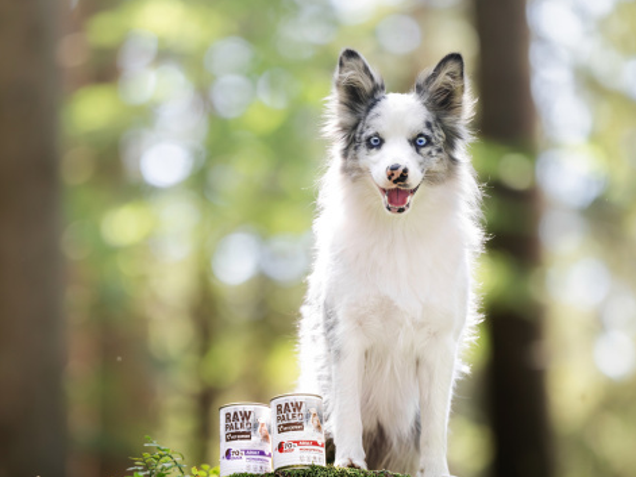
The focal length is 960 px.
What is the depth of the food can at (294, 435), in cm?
450.8
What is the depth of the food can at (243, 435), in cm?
464.8
